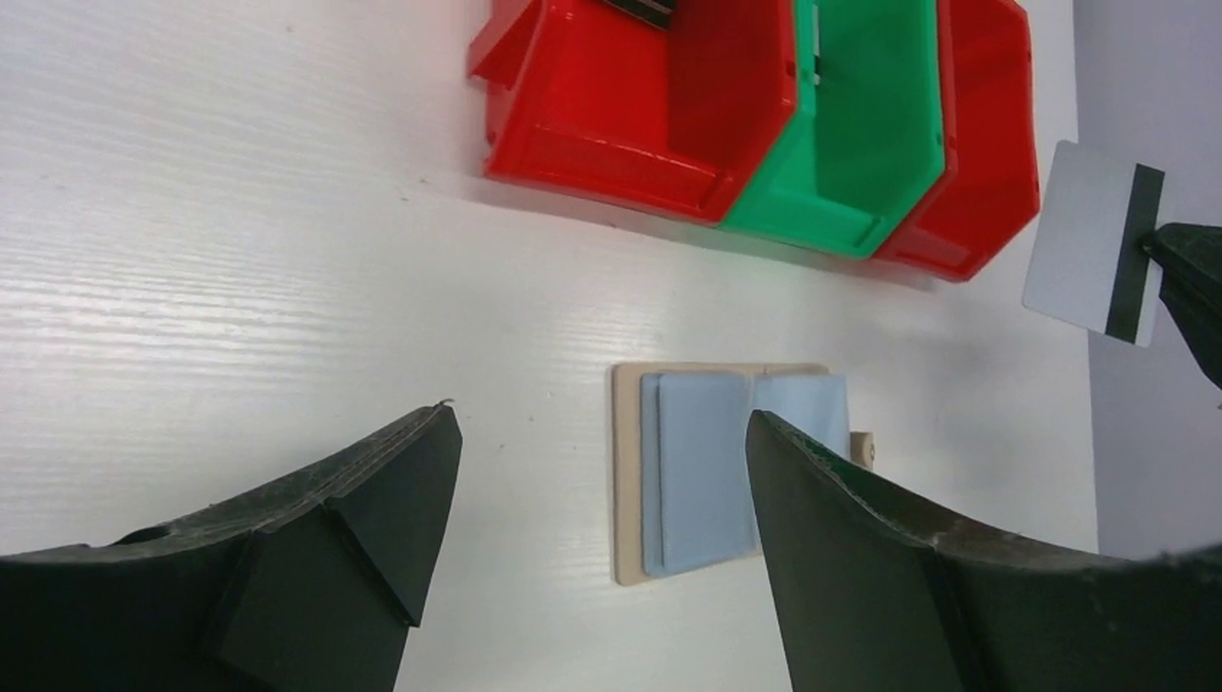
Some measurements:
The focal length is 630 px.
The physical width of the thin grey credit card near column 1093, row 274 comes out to 4.5 centimeters.
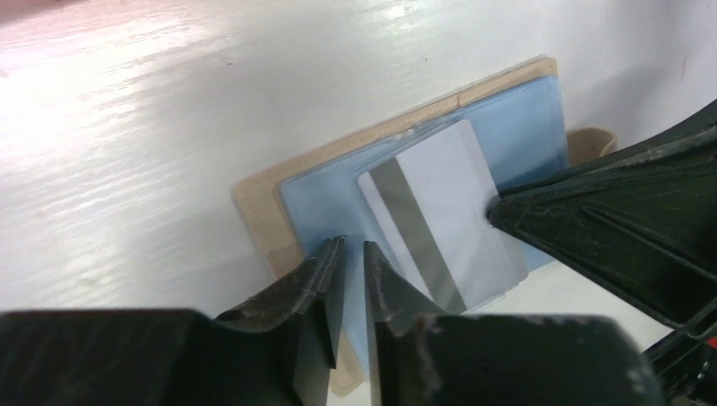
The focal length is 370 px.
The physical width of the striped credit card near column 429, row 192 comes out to 5.0 centimeters.
